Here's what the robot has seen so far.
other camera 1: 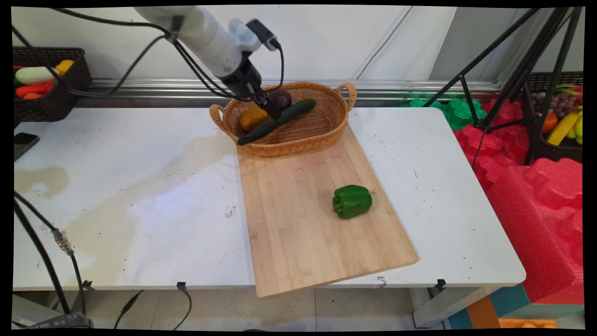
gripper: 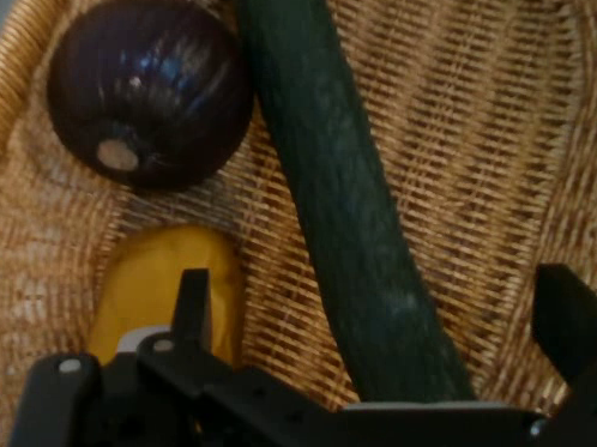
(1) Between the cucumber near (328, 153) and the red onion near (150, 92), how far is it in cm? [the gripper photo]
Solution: 6.9 cm
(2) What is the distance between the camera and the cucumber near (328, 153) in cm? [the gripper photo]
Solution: 26.3 cm
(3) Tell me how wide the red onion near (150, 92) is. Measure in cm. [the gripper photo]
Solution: 8.1 cm
